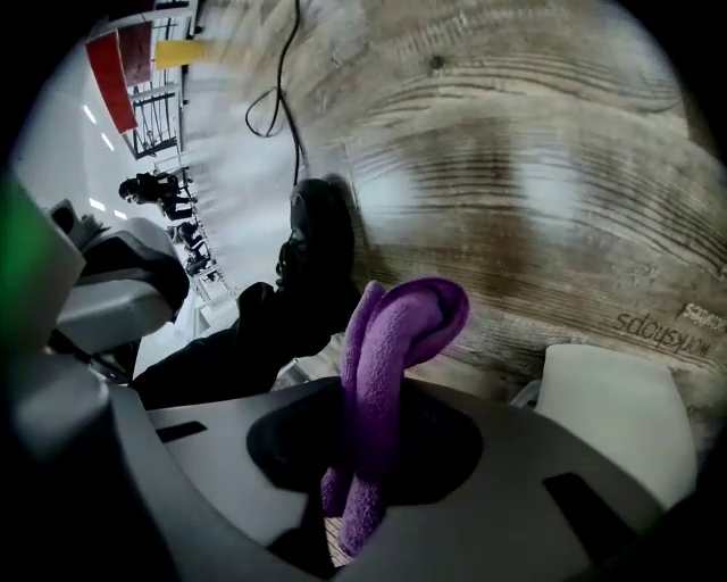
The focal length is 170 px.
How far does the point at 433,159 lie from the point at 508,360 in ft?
0.807

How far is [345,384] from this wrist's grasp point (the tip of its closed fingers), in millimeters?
19

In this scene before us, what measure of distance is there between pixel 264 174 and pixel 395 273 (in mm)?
395

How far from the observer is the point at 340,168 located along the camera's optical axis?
20.3 centimetres

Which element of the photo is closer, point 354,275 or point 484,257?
point 484,257

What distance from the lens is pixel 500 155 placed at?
94mm

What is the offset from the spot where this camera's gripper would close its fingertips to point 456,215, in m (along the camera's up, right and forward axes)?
(0.128, 0.094, 0.040)

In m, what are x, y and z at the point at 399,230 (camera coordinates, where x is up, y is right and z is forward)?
(0.075, 0.040, 0.197)

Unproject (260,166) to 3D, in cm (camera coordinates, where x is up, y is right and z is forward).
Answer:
(30.7, -25.5, 32.4)

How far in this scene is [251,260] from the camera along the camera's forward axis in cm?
79.5

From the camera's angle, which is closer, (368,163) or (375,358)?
(375,358)

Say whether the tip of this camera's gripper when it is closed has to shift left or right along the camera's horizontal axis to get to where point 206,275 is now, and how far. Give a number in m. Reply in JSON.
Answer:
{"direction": "left", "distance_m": 4.000}

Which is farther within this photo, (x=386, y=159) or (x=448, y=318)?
(x=386, y=159)

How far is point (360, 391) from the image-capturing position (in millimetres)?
79

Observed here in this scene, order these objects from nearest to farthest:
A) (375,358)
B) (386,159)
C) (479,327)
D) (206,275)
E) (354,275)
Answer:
1. (375,358)
2. (386,159)
3. (479,327)
4. (354,275)
5. (206,275)

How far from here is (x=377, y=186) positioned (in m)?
0.185

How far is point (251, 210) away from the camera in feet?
1.600

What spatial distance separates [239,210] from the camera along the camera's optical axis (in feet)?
1.921

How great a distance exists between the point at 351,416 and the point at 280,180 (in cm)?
41.1

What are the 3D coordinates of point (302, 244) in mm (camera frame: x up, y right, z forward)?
(66, -87, 223)

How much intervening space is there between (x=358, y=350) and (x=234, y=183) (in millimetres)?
772

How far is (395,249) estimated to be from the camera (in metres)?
0.215

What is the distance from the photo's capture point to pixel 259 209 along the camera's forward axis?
0.437 m

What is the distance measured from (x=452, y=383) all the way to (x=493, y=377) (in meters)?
0.080

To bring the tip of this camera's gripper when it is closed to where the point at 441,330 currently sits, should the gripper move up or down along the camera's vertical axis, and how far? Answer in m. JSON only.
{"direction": "up", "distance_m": 0.030}

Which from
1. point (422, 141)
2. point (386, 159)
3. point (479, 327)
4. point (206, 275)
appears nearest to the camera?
point (422, 141)

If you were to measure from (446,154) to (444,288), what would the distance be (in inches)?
4.90
